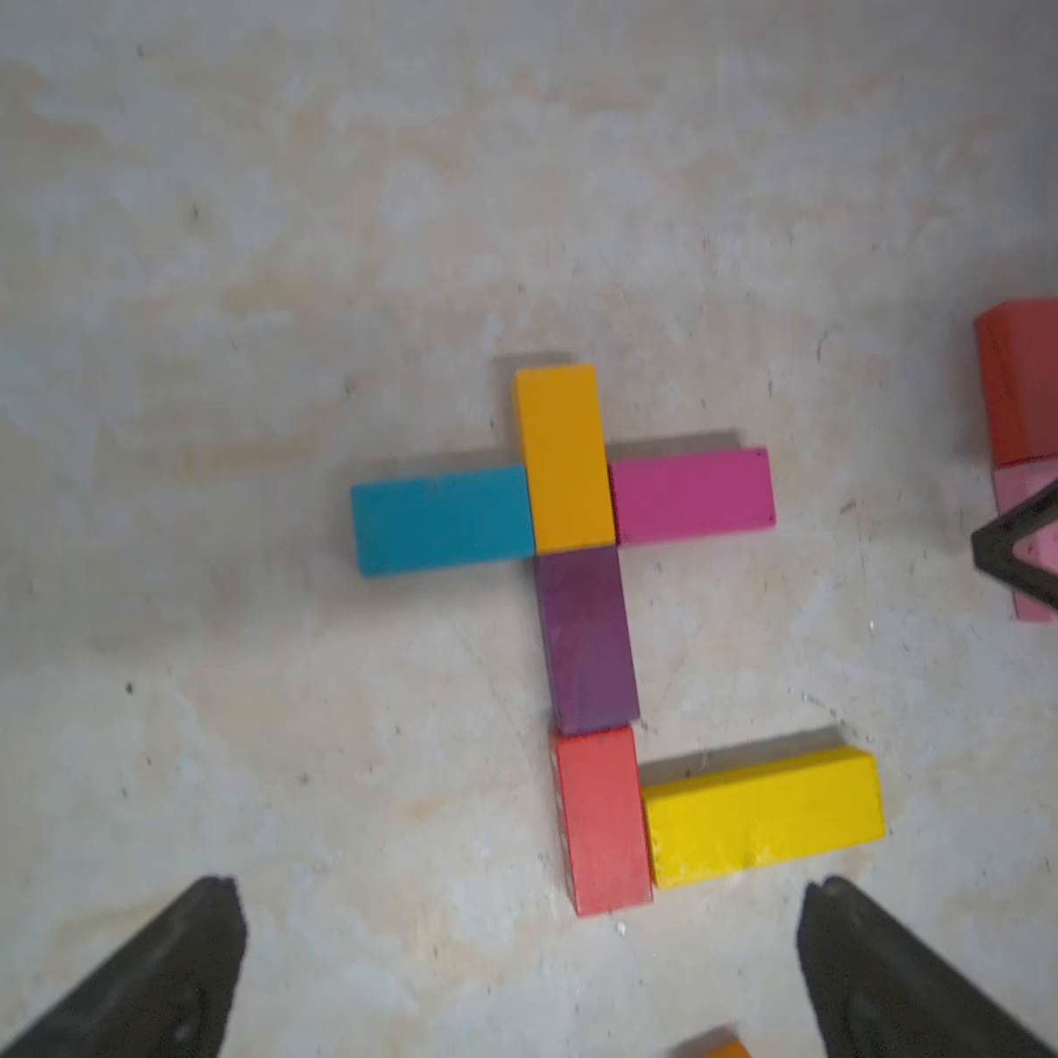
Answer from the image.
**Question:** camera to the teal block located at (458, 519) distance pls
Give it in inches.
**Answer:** 7.9 in

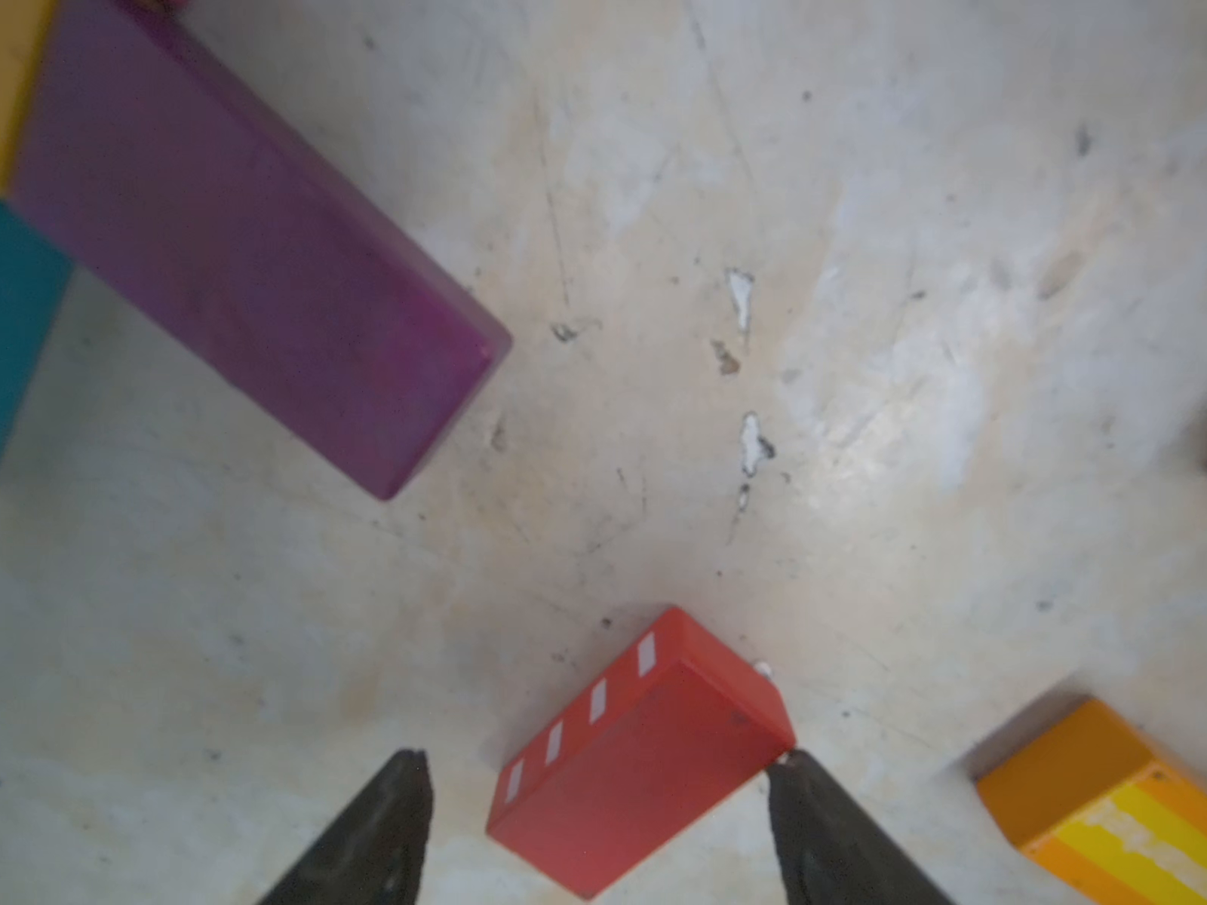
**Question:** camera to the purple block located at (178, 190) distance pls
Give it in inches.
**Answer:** 2.4 in

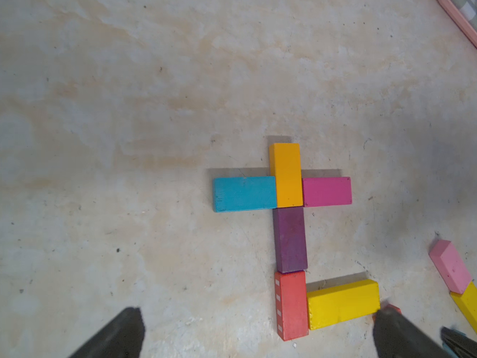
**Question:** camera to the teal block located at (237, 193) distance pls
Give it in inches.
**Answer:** 8.7 in

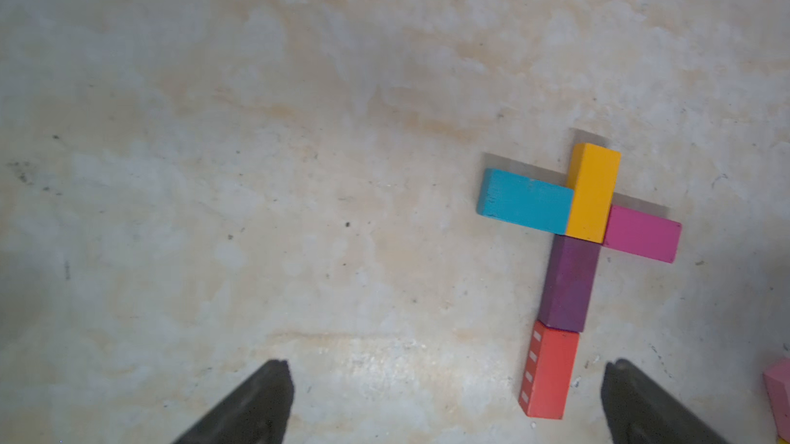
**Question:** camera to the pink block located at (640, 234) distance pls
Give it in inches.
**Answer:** 8.9 in

